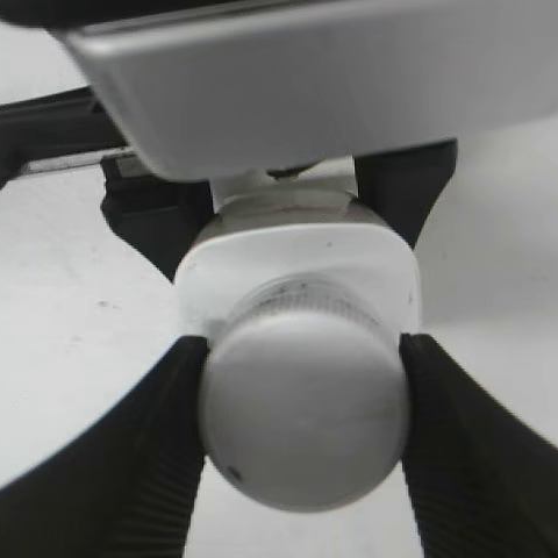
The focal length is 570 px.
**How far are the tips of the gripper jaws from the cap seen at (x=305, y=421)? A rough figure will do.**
Roughly 2 centimetres.

